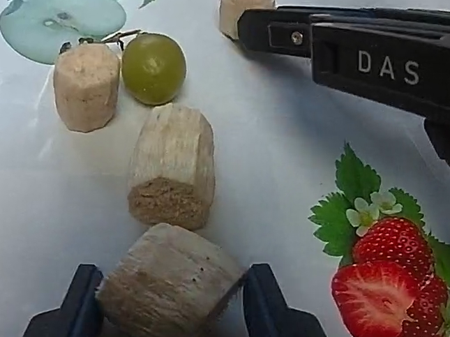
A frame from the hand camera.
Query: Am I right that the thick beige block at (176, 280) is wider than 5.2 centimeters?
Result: No
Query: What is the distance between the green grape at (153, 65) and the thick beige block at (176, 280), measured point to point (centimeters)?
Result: 8.7 centimeters
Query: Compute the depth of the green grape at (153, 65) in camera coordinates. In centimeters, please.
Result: 15.9 centimeters
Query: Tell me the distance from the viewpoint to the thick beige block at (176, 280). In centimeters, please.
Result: 10.4 centimeters
